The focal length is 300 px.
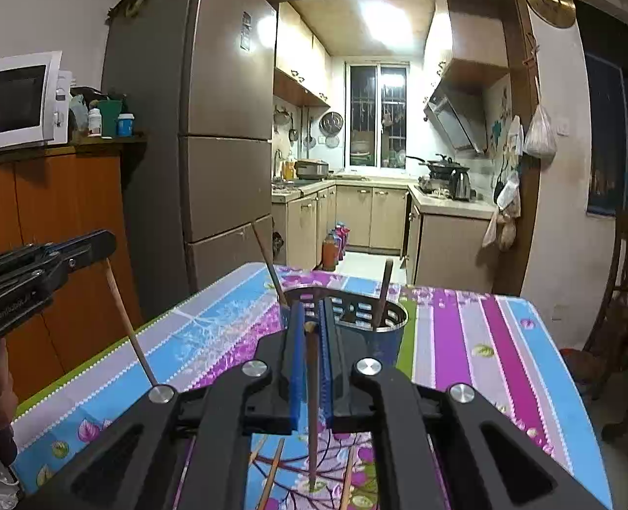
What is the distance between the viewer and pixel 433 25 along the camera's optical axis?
1755 millimetres

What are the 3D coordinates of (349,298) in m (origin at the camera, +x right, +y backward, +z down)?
(0.046, -0.380, 0.056)

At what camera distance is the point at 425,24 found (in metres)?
1.970

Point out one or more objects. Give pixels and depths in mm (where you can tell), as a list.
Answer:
- perforated stainless-steel utensil holder (389, 321)
- grey refrigerator (213, 120): 912 mm

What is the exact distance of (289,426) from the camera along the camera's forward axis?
66mm

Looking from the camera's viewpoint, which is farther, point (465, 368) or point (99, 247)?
point (465, 368)

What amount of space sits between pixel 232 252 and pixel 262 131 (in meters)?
0.552

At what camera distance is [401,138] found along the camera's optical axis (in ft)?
10.941

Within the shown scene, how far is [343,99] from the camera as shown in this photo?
3.270m

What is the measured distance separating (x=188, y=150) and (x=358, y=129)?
9.814ft

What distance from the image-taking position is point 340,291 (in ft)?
1.258

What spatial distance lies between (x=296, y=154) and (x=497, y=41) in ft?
8.231

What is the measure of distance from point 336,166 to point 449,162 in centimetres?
166.5

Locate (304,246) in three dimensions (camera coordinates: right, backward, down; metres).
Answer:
(-0.068, -2.276, -0.067)

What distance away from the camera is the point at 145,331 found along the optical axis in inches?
19.48

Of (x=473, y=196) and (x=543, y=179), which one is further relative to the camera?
(x=473, y=196)

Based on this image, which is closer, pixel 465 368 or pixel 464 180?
pixel 465 368

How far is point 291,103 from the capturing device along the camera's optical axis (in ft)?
9.848
